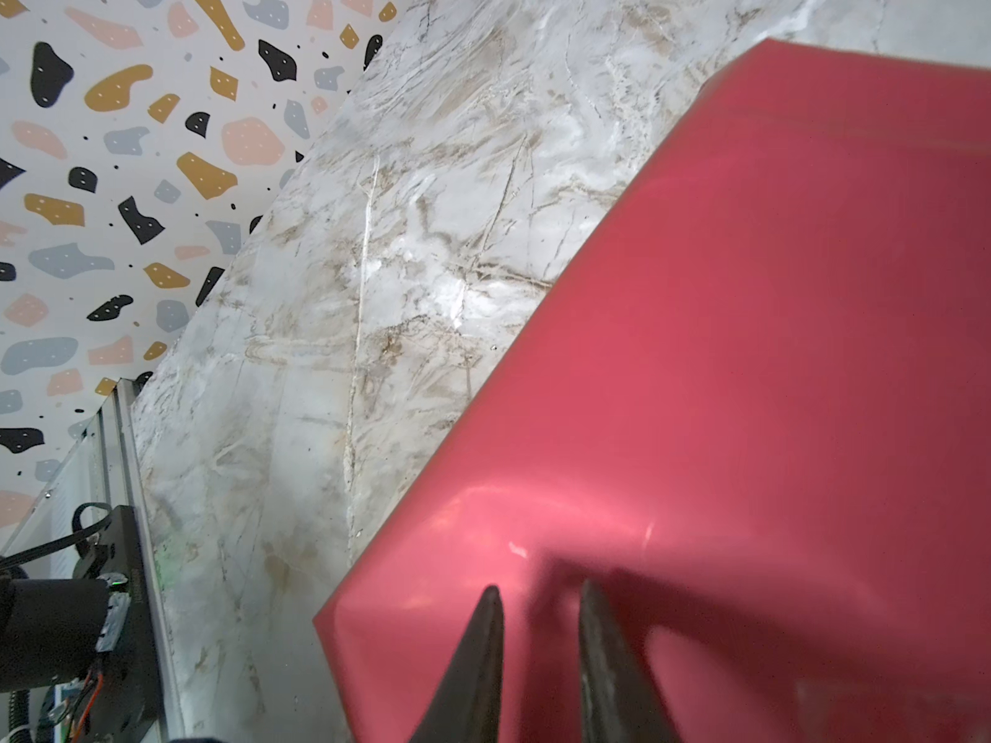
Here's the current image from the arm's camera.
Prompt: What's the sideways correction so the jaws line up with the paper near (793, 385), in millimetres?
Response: Right: 54 mm.

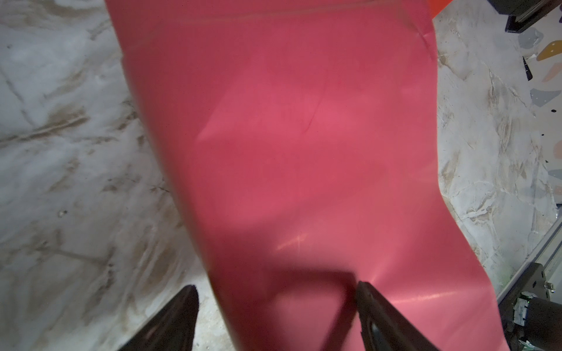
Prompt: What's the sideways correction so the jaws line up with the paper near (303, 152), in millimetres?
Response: Right: 13 mm.

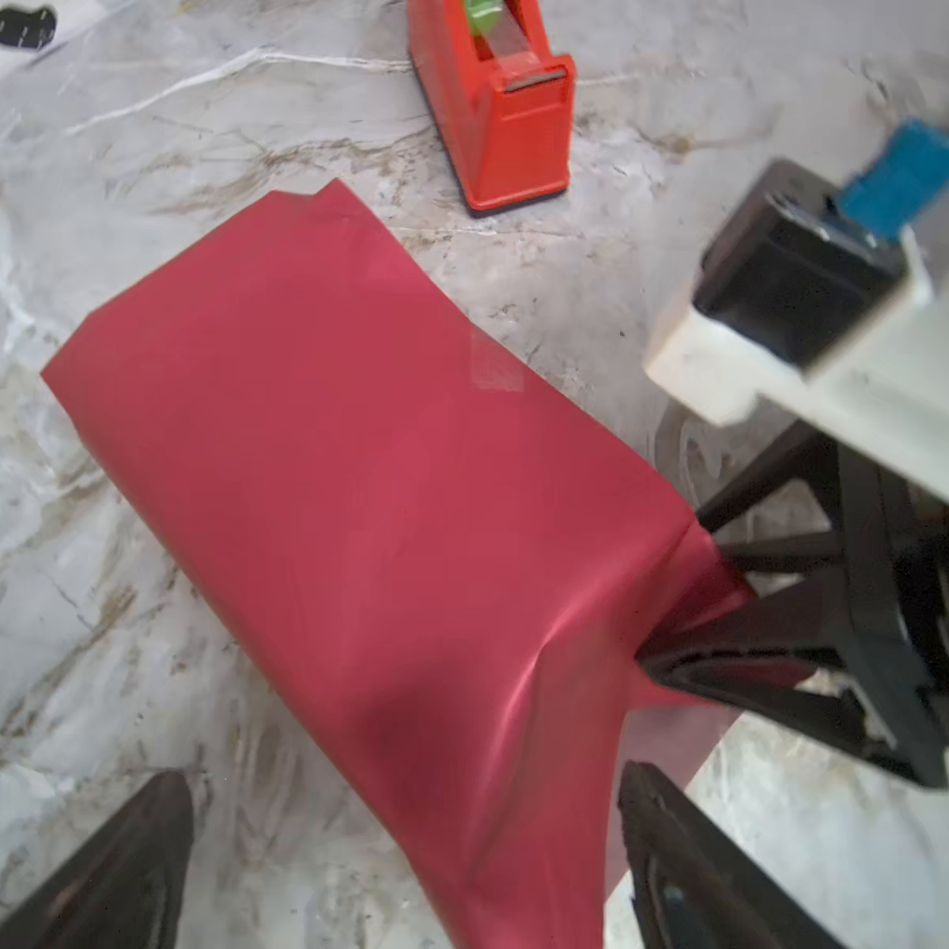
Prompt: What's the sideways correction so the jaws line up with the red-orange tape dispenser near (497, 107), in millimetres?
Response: Right: 49 mm.

